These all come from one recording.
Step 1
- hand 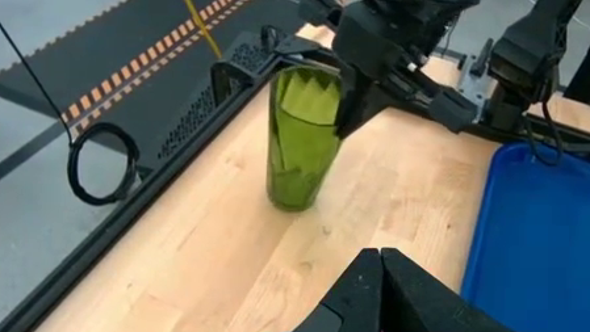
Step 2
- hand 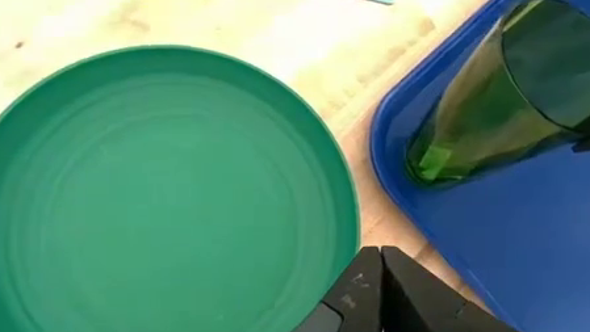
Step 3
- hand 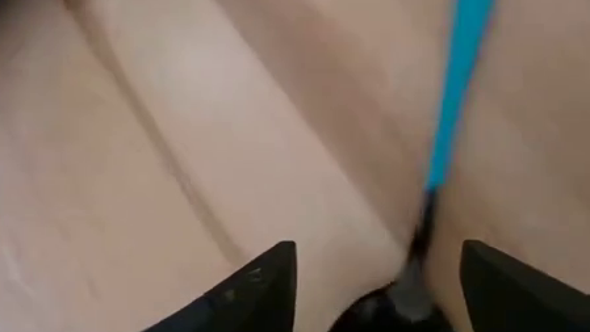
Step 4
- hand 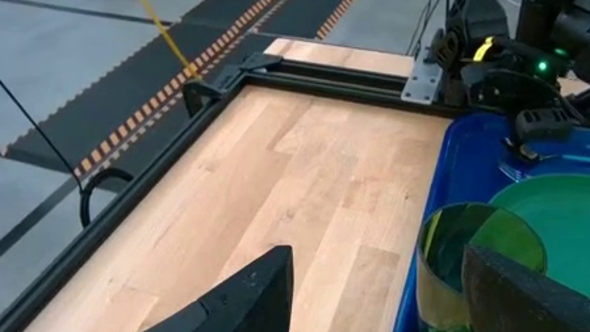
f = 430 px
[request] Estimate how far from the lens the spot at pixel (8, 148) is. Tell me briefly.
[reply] The camera is 216.4 centimetres from the spot at pixel (8, 148).
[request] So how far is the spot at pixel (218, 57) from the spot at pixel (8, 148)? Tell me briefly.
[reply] Somewhere around 117.4 centimetres.
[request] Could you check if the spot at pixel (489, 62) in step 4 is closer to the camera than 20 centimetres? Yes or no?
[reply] no
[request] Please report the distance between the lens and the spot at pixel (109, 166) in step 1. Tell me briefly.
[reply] Close to 168.1 centimetres.
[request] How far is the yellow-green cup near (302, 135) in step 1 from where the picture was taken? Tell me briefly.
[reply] It's roughly 41.7 centimetres from the lens.
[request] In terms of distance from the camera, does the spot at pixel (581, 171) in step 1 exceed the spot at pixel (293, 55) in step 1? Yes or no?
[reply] no
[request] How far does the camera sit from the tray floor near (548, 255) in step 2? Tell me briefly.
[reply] Close to 39.4 centimetres.
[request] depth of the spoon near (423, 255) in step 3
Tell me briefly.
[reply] About 11.7 centimetres from the camera.
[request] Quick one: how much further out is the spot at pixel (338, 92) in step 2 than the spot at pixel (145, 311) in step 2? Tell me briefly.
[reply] Something like 7.6 centimetres.
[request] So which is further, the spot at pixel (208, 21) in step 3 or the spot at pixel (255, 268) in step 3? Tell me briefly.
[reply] The spot at pixel (208, 21) in step 3 is further.
